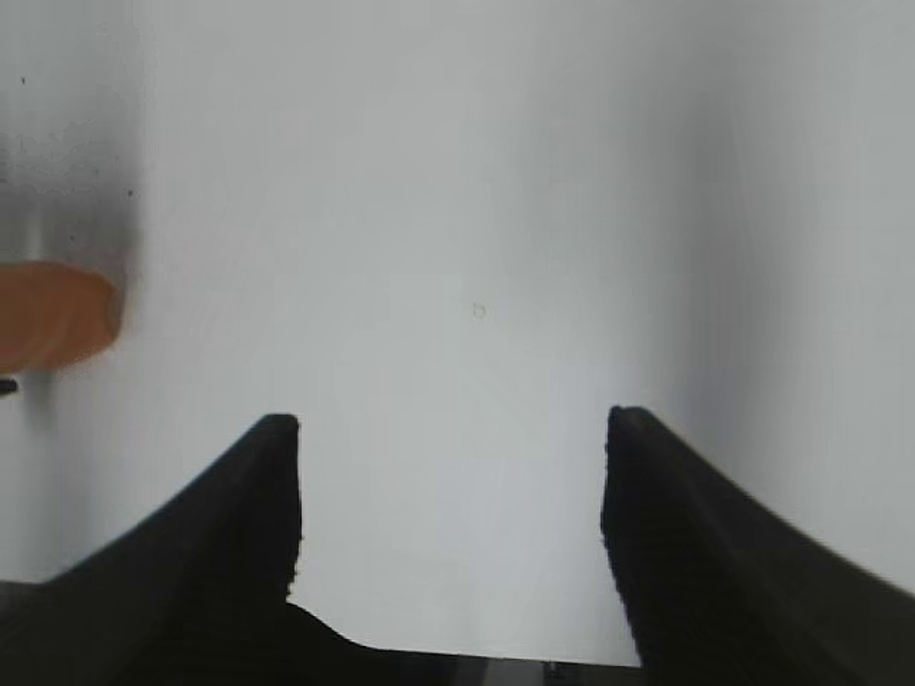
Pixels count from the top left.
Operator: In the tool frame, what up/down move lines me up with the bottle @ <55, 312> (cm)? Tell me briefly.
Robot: Shift 7 cm down.
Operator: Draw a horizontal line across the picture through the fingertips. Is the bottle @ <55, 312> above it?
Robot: Yes.
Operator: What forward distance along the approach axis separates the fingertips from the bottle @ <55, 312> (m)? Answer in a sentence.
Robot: The along-axis distance from the fingertips to the bottle @ <55, 312> works out to 0.23 m.
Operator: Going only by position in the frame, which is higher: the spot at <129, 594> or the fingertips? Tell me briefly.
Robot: The fingertips are higher in the frame.
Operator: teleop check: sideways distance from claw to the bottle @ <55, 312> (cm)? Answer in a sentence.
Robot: Laterally, the bottle @ <55, 312> lies away from the gripper tips by 20 cm to the left.
